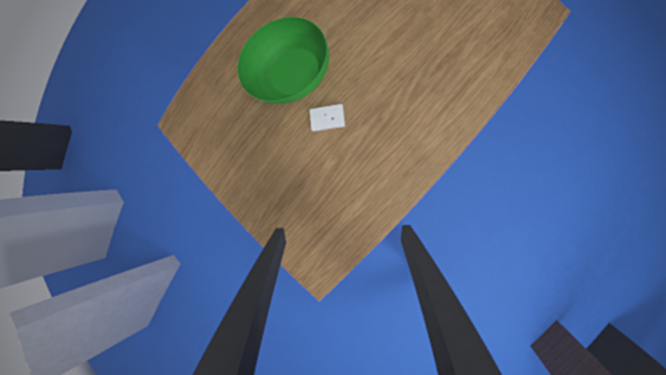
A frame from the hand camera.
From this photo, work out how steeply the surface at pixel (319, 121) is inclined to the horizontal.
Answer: 1°
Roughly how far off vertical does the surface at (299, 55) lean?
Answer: 88°
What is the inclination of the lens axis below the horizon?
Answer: 77°
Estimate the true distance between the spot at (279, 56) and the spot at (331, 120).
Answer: 19 centimetres
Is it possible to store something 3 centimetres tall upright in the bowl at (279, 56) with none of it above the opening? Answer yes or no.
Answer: yes
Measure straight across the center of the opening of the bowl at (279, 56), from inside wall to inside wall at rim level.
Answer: 17 centimetres
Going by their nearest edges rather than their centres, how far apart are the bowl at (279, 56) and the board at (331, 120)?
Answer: 3 centimetres
